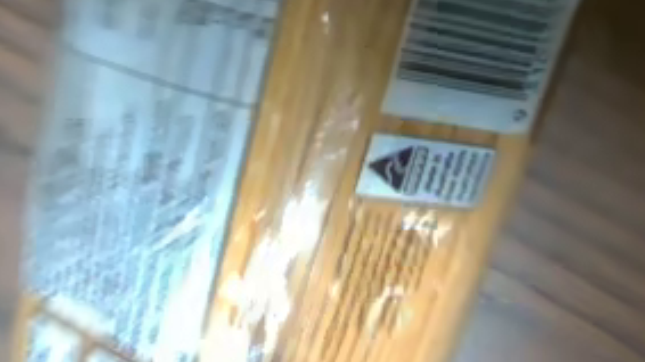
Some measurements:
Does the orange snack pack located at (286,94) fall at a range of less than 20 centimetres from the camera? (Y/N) Y
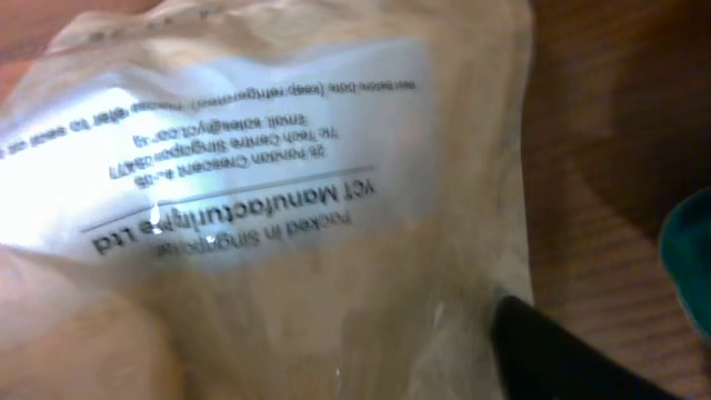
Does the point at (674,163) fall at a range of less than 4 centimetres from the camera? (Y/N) N
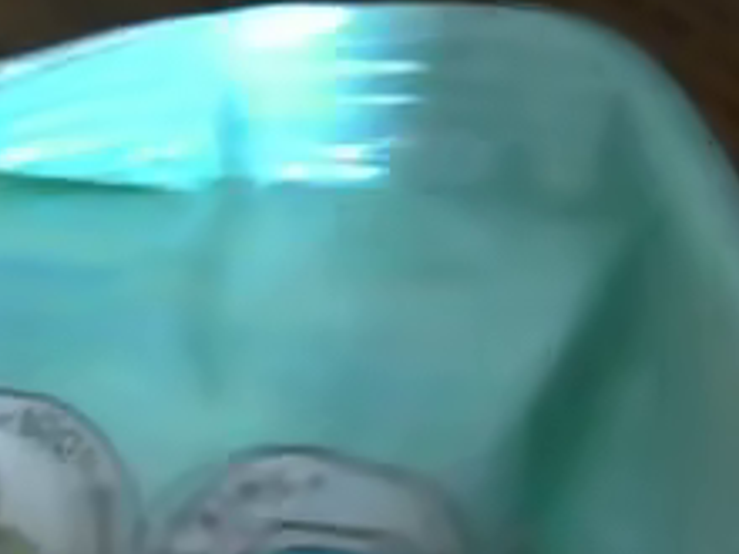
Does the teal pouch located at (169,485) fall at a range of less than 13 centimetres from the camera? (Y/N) Y
